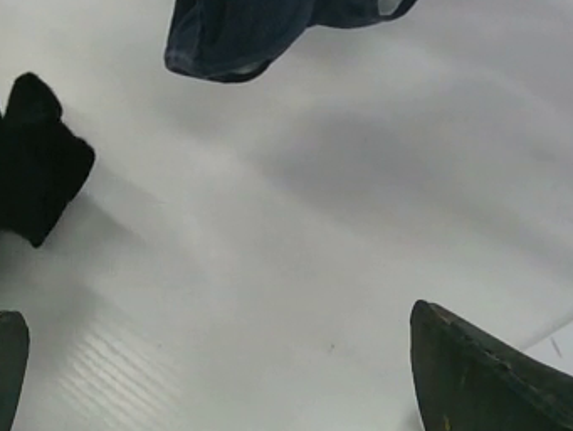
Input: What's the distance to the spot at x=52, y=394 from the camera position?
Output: 14.3 inches
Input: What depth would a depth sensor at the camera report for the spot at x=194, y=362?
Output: 15.0 inches
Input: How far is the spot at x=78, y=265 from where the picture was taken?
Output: 15.8 inches
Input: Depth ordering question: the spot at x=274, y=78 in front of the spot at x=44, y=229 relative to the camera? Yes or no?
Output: No
